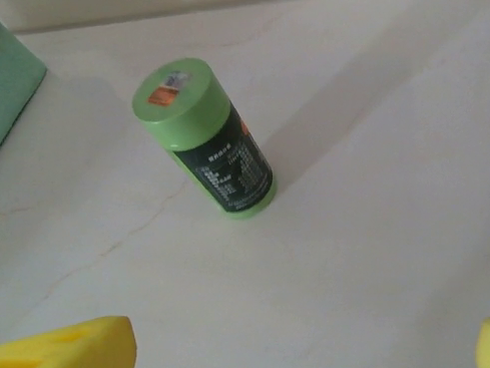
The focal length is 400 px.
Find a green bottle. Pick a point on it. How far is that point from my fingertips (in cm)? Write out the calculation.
Where the fingertips would meet: at (306, 337), depth: about 9.4 cm
Green bottle: at (183, 105), depth: about 20.5 cm
Forward = object depth - fingertip depth = 20.5 - 9.4 = 11.1 cm
Right of the fingertips: about -6.2 cm
Down from the fingertips: about -8.1 cm
Total distance = sqrt(forward^2 + right^2 + down^2) = sqrt(11.1^2 + (-6.2)^2 + (-8.1)^2) = 15.1 cm
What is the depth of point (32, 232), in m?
0.347
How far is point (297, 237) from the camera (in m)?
0.267
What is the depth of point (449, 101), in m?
0.292
